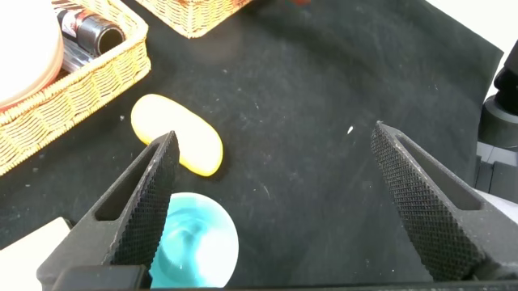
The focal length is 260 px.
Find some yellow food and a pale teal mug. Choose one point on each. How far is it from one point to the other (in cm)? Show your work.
Yellow food: at (160, 116), depth: about 28.7 cm
Pale teal mug: at (195, 259), depth: about 26.2 cm
Difference across the image: about 15.3 cm
Depth difference = 28.7 - 26.2 = 2.5 cm
Straight-line distance = sqrt(difference across the image^2 + depth difference^2) = sqrt(15.3^2 + 2.5^2) = 15.5 cm
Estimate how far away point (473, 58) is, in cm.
55.3
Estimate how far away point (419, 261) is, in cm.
32.5
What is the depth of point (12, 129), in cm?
24.0
